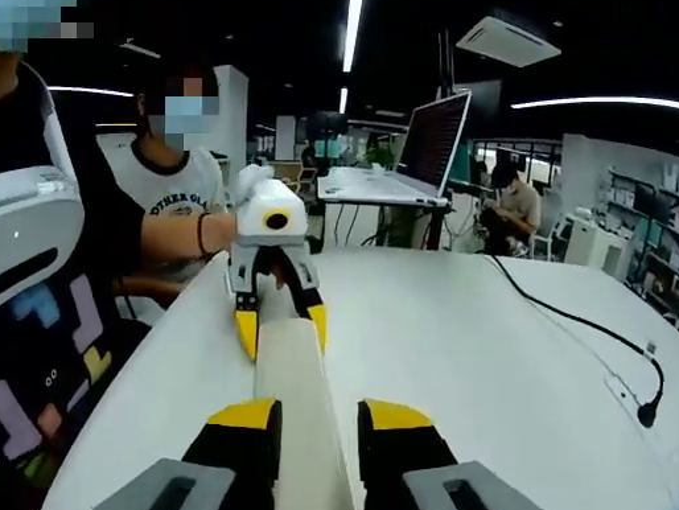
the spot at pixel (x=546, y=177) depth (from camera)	421 cm
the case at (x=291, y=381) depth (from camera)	19 cm
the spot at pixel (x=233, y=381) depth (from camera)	22 cm
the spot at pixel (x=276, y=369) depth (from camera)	20 cm
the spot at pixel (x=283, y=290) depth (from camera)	36 cm
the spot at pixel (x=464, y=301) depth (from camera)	40 cm
